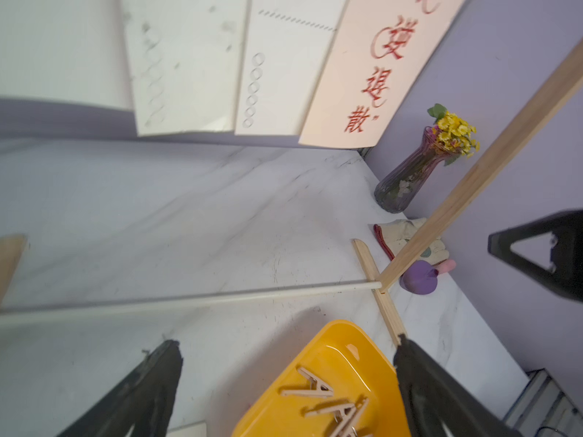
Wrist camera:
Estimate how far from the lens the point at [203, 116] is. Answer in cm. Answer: 15.6 cm
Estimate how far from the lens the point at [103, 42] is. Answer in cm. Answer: 11.0 cm
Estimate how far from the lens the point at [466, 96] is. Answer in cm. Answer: 61.9 cm
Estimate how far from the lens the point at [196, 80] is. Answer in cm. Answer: 13.9 cm
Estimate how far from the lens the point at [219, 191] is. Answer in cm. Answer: 52.5 cm
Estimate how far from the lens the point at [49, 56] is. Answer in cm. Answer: 10.8 cm
